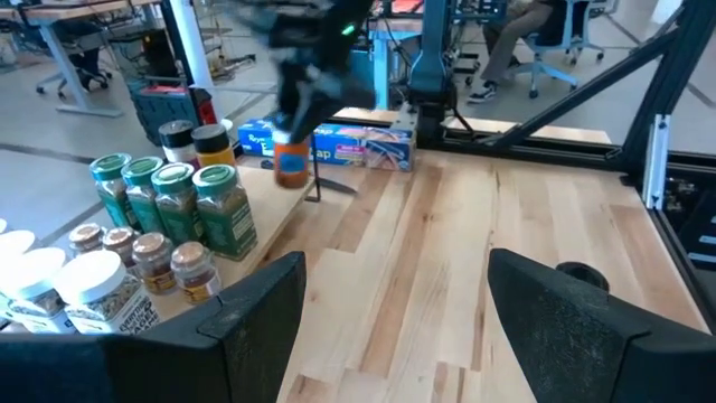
TCP approach distance the green-lidded jar near (222, 203) = 265 mm
TCP approach distance the green jar near (172, 186) = 268 mm
the green jar near (172, 186) L/R of the gripper = Left
the green-lidded jar near (222, 203) left or right of hand = Left
